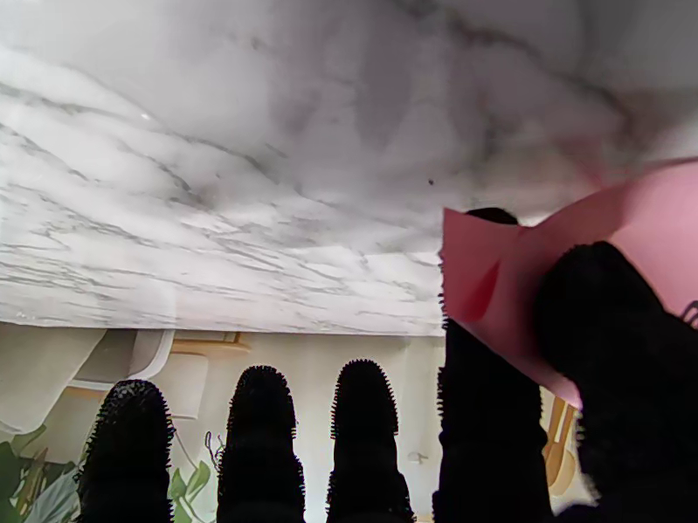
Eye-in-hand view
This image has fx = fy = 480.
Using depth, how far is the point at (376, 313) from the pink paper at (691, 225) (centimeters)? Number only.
23.7

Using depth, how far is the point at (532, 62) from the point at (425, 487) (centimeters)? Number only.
47.9

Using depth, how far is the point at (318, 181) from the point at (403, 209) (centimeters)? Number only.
2.7

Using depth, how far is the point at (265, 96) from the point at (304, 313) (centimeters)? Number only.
27.3

